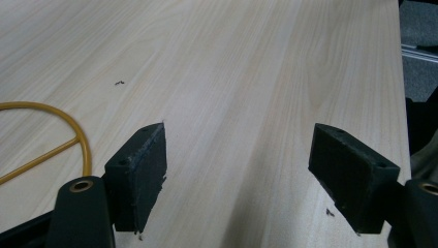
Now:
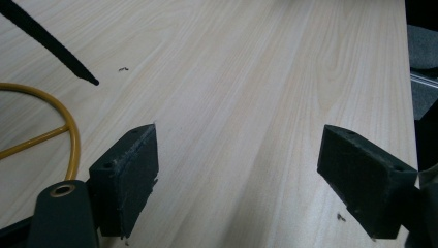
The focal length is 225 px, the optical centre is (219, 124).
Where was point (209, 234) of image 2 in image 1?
[207, 235]
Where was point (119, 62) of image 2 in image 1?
[115, 76]
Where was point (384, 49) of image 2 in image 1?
[376, 38]
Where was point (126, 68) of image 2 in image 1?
[122, 82]
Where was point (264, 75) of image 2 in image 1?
[255, 77]
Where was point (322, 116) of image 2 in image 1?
[313, 112]
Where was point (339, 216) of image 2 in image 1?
[328, 212]
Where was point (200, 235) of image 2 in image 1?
[200, 236]
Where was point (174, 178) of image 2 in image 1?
[172, 184]
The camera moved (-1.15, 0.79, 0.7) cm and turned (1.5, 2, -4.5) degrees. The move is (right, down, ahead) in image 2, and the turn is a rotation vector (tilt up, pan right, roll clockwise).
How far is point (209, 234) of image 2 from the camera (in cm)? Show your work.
Same point in image 1: (207, 235)
Lens distortion: small
With the camera's turn undone = (207, 235) rotated by (-1.5, -2, 4.5) degrees = (190, 241)
Parallax in x = 190 − 209 = -19 px
Pixels from centre = 190 − 219 = -29 px
Depth = (focal length × move right − pixels from centre × move ahead) / parallax = (225 × (-1.15) − (-29) × 0.7) / (-19) = (-258.75 − (-20.3)) / (-19) = -238.45 / (-19) = 12.5 cm
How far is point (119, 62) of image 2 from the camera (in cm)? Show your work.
Same point in image 1: (115, 76)
Lens distortion: small
With the camera's turn undone = (115, 76) rotated by (-1.5, -2, 4.5) degrees = (110, 73)
Parallax in y = 73 − 62 = 11 px
Pixels from centre = 73 − 124 = -51 px
Depth = (focal length × move down − pixels from centre × move ahead) / parallax = (225 × 0.79 − (-51) × 0.7) / 11 = (177.75 − (-35.7)) / 11 = 213.45 / 11 = 19.4 cm
